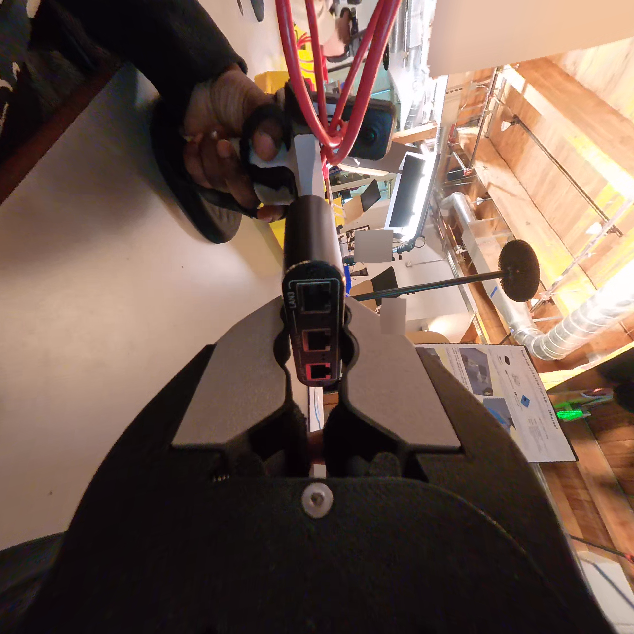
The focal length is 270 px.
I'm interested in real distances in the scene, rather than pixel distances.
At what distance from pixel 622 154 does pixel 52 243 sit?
3.601 meters

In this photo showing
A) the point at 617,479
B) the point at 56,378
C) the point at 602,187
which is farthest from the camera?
the point at 617,479

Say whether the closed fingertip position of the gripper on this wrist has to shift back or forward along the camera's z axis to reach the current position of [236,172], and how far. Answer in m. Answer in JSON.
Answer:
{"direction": "forward", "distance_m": 0.053}

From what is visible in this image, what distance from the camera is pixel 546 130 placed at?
3290mm

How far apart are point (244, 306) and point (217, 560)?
12.55 inches

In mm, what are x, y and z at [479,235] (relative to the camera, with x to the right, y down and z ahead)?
(2390, -1189, 3901)

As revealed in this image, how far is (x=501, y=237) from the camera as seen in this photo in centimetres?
388.2

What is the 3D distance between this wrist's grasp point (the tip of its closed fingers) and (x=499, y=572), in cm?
11.7

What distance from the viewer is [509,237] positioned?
3869mm

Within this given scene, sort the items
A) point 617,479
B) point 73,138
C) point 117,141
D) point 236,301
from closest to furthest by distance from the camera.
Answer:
point 73,138, point 117,141, point 236,301, point 617,479

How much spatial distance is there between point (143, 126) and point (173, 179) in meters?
0.040

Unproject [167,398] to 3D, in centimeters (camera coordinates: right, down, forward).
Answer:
(-4.2, 2.3, 7.4)

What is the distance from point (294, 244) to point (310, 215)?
17mm

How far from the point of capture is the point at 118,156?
182 mm

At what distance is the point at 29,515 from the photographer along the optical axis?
4.37 inches

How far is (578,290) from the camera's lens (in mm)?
2968

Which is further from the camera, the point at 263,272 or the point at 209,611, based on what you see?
the point at 263,272

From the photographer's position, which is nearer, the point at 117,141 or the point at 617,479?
the point at 117,141

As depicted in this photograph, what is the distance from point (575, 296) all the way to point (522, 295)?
1982 mm

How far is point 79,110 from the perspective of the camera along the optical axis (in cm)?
15.9

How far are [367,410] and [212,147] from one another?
8.57 inches

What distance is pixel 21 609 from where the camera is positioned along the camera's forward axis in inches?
3.62

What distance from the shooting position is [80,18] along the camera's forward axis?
17.8cm

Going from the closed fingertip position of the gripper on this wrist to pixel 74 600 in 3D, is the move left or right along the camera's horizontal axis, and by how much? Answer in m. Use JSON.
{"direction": "left", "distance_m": 0.036}

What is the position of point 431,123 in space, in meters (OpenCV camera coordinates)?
(2.125, -3.574, 4.925)

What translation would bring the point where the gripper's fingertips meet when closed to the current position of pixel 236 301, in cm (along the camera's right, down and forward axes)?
(-9.8, -1.1, 18.1)

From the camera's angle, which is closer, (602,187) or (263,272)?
(263,272)
